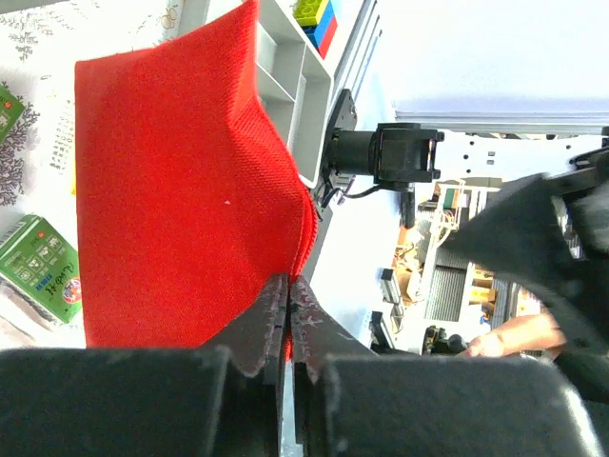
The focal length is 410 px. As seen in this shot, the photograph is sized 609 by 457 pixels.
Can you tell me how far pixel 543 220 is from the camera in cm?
19.7

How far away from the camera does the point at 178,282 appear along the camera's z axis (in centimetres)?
16.3

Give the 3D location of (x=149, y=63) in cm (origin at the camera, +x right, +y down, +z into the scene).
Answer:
(-6.0, -6.4, 15.5)

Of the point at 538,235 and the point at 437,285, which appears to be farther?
the point at 437,285

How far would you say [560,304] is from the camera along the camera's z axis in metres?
0.20

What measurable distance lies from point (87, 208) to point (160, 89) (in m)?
0.06

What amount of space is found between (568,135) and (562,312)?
79.1cm

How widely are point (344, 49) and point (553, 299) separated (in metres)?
0.55

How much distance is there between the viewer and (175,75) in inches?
5.96

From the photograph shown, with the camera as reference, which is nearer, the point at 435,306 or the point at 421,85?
the point at 421,85

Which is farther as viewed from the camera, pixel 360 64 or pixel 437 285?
pixel 437 285

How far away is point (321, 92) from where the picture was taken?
50.5 centimetres

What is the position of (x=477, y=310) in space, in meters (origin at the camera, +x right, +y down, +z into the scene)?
(1.528, 0.730, 3.648)

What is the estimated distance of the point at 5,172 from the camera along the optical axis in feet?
0.69

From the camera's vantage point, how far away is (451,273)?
155.69 inches

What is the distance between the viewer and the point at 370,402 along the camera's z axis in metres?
0.03

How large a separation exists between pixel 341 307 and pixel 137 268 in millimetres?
597

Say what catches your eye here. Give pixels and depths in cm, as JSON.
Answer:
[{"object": "red pouch", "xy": [173, 189], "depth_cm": 15.7}]
